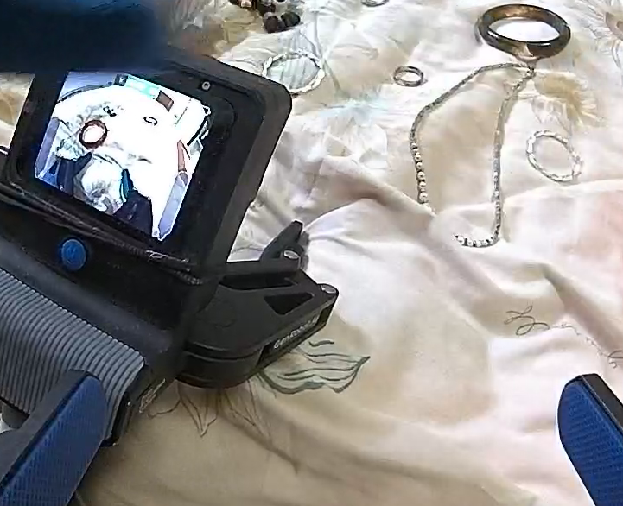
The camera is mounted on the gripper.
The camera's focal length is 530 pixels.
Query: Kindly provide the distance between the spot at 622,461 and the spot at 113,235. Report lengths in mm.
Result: 146
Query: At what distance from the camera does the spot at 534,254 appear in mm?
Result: 277
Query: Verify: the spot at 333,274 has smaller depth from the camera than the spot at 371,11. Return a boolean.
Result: true
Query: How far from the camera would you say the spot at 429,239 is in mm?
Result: 273
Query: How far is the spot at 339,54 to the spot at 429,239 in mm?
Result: 150
